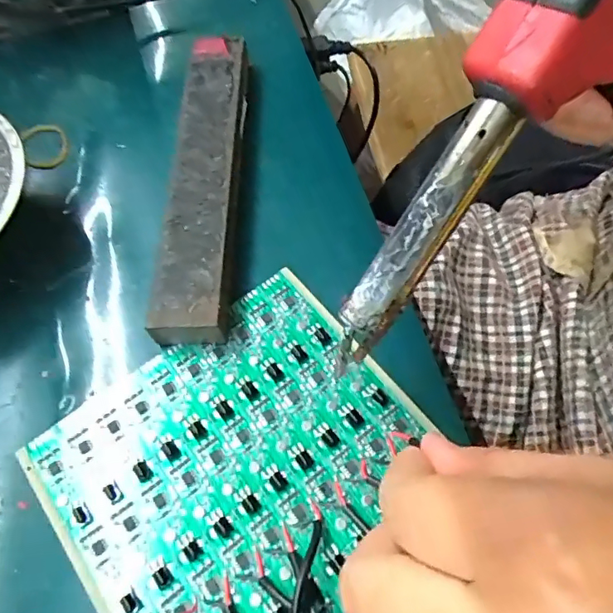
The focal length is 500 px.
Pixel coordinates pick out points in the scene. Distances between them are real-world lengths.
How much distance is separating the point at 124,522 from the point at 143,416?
4.2 cm

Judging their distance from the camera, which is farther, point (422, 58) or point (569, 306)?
point (422, 58)

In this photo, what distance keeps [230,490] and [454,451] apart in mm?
90

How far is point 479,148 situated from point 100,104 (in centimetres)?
24.9

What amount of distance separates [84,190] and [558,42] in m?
0.232

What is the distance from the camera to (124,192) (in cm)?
27.1

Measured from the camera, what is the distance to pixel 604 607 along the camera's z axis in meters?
0.092

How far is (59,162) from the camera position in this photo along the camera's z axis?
0.283m

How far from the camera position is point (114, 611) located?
181 mm

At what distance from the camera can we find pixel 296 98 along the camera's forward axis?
1.044 ft

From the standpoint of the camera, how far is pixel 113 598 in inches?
7.20

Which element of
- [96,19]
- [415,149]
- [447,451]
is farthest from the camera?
[415,149]

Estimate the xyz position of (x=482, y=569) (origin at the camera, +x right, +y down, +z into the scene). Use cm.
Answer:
(3.7, 5.5, 10.4)

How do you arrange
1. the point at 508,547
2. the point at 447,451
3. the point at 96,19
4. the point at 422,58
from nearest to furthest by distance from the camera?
the point at 508,547
the point at 447,451
the point at 96,19
the point at 422,58

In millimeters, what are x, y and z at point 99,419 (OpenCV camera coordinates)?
(-89, 48, 213)

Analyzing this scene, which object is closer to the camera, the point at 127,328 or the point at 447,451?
the point at 447,451

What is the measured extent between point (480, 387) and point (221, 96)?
0.219 metres

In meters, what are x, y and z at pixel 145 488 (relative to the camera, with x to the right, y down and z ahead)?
(-0.065, 0.073, 0.200)

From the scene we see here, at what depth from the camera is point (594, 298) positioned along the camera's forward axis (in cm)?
29.3

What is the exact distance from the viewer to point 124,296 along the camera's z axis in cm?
24.1

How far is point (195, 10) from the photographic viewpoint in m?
0.342

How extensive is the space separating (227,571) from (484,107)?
0.184 m

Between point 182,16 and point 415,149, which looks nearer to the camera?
point 182,16
